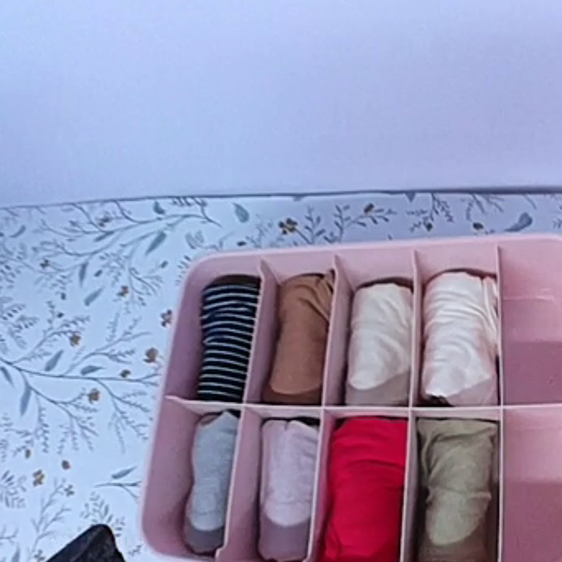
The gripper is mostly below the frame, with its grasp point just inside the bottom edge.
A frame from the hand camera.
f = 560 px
Input: Depth to the pink tray located at 552,482, please. Measure in centimetres.
Output: 36.4 centimeters.
Input: Is the pink tray located at 552,482 left or right of the robot hand?
Output: Right.
